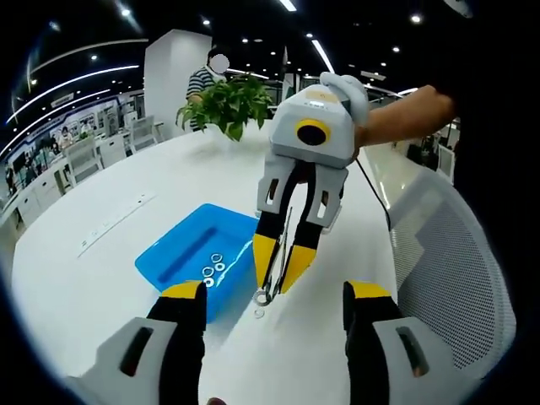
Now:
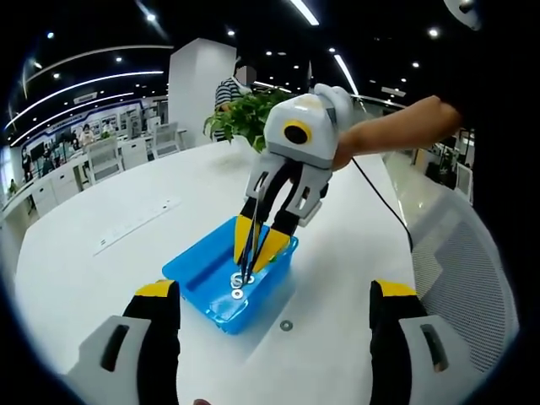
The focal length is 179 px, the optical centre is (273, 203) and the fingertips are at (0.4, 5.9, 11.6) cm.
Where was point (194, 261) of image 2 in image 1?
[166, 251]
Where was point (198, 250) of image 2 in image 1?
[169, 240]
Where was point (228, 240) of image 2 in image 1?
[199, 228]
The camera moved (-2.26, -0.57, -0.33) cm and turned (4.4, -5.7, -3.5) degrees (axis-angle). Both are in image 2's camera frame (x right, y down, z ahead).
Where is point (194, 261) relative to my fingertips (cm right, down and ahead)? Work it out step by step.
Same point in image 1: (166, 251)
Lens distortion: too large to triangulate
Depth ≈ 23.5 cm
Right of the camera ≈ -11.7 cm
Down from the camera ≈ 8.5 cm
From the fingertips = (right, down, depth) - fingertips = (-11.7, 8.5, 23.5) - (0.4, 5.9, 11.6) = (-12.1, 2.6, 11.9) cm
Would closing now pinch that exact spot? no
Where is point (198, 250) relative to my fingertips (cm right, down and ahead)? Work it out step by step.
Same point in image 1: (169, 240)
Lens distortion: too large to triangulate
Depth ≈ 24.0 cm
Right of the camera ≈ -11.1 cm
Down from the camera ≈ 6.8 cm
From the fingertips = (right, down, depth) - fingertips = (-11.1, 6.8, 24.0) - (0.4, 5.9, 11.6) = (-11.5, 0.9, 12.4) cm
Would closing now pinch that exact spot? no
